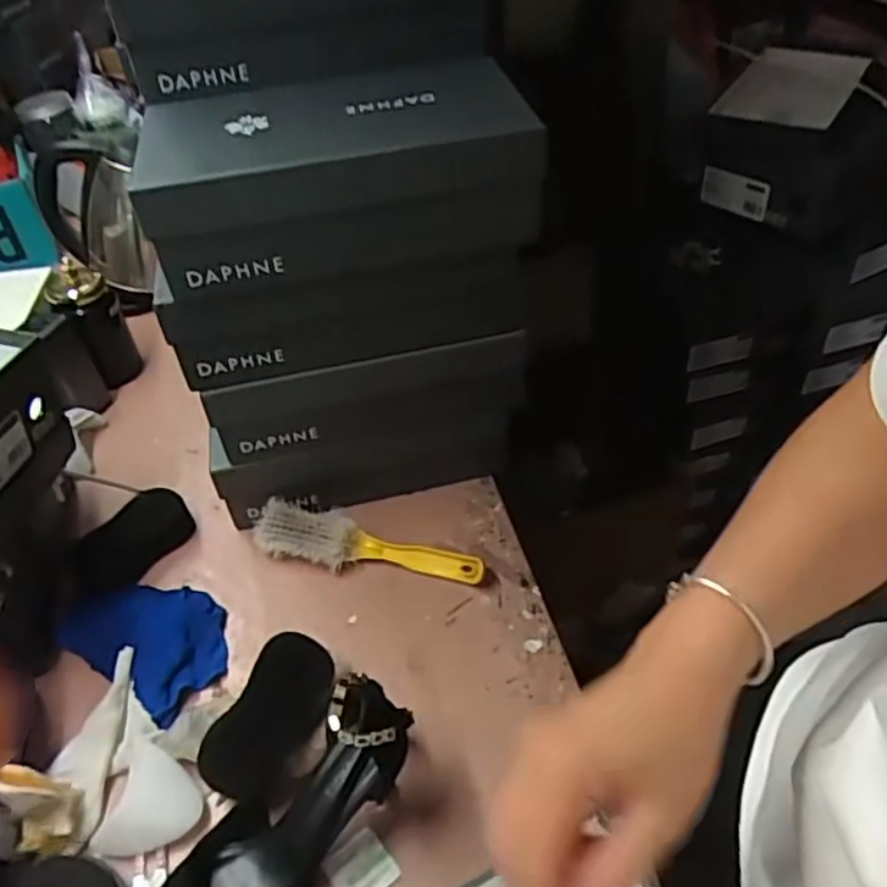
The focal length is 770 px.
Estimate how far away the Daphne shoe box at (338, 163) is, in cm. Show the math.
Edge pixels: (132, 205), (546, 144)
True size ≈ 34.2 cm
Size in the image = sqrt((546 - 132)^2 + (205 - 144)^2) = 418 px
Distance from the camera = focal length * true size / size in the image = 770 * 34.2 / 418 = 63.0 cm
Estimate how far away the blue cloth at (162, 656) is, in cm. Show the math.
Edge pixels: (105, 595), (214, 684)
True size ≈ 13.0 cm
Size in the image = sqrt((214 - 105)^2 + (684 - 595)^2) = 141 px
Distance from the camera = focal length * true size / size in the image = 770 * 13.0 / 141 = 71.0 cm
